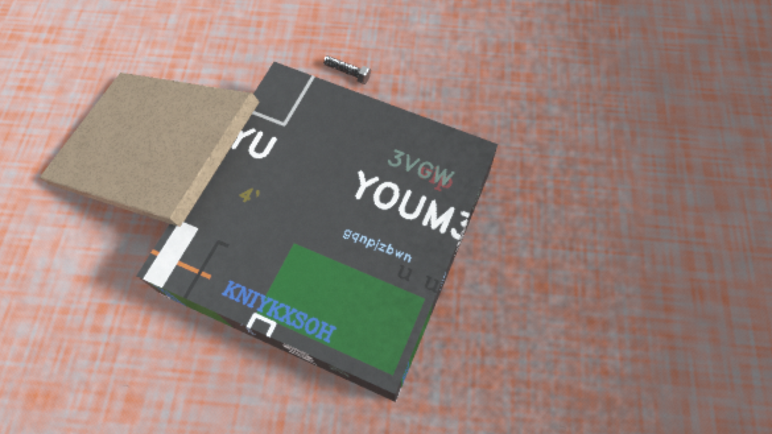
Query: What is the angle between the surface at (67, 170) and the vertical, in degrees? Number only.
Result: 69
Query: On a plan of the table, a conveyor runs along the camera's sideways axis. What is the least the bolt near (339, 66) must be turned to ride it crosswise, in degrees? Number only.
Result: 61
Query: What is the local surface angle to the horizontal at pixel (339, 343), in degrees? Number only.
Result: 0
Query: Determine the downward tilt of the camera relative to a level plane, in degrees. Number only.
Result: 68
